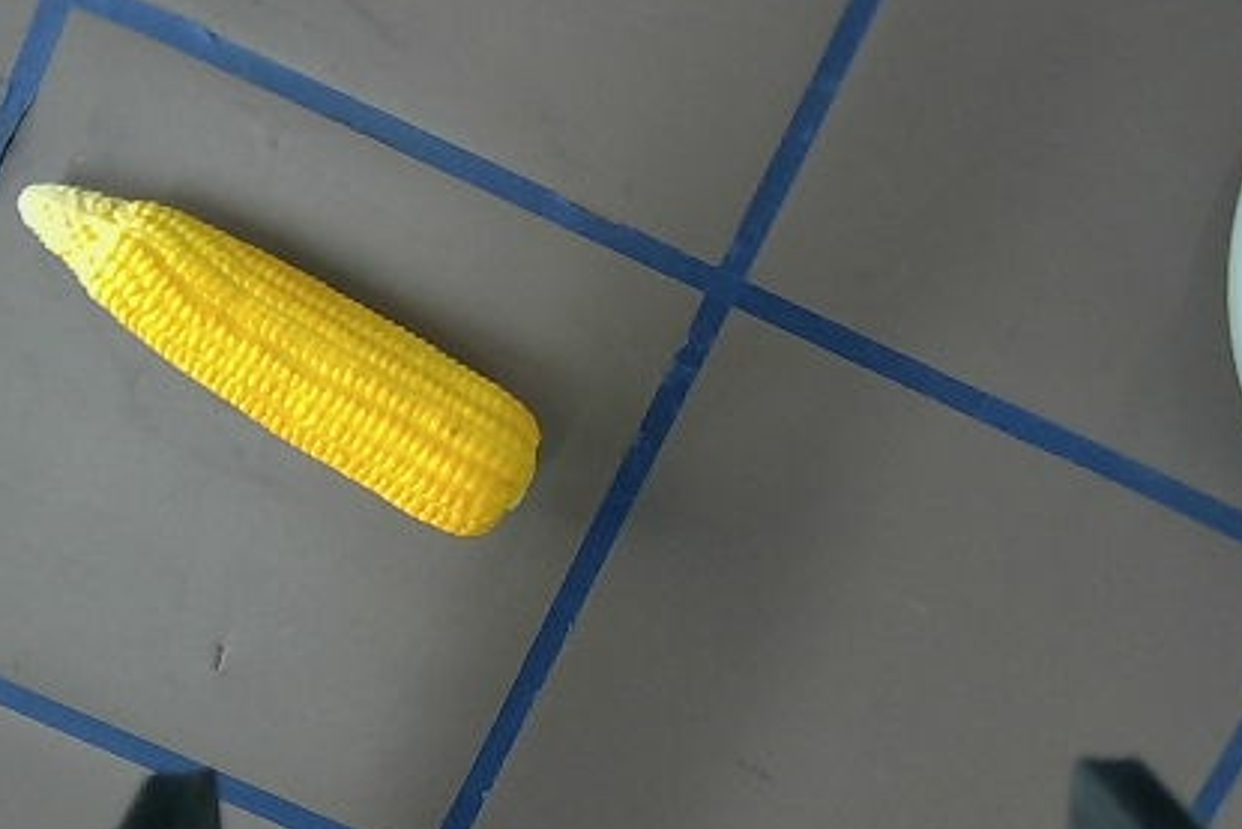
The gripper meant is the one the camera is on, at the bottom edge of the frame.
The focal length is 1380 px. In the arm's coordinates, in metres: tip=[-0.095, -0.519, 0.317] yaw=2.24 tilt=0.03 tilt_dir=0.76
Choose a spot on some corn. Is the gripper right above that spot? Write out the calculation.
Corn: pixel (333, 378)
Going straight down, the gripper lands at: (560, 346)
Gap right in the picture ≈ -0.071 m
Gap up in the picture ≈ -0.001 m
Picture right, in the arm's axes = (cos(yaw), sin(yaw)) = (cos(2.24), sin(2.24)) = (-0.620, 0.784)
Picture up, in the arm's axes = (-sin(yaw), cos(yaw)) = (-0.784, -0.620)
Move = gap right * picture right + gap up * picture up = -0.071 * (-0.620, 0.784) + (-0.001) * (-0.784, -0.620) = (0.045, -0.055) m
New position = tip + move = (-0.095, -0.519) + (0.045, -0.055) = (-0.050, -0.574) m
Length of the move = sqrt(0.045^2 + (-0.055)^2) = 0.071 m
Lined up (within 0.02 m)? 0.071 >= 0.02, so no
